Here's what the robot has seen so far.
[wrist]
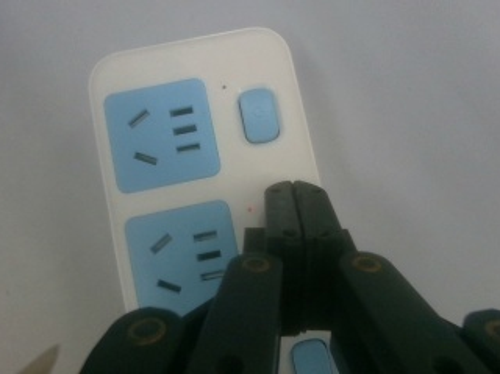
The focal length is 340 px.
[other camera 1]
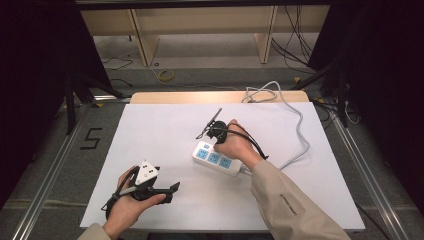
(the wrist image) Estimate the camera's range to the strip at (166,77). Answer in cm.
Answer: 11.4 centimetres.
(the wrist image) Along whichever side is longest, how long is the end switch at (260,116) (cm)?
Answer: 1.8 centimetres.
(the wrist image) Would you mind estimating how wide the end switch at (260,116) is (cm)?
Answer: 1.1 centimetres.
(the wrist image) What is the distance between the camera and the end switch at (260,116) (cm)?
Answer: 11.2 centimetres.
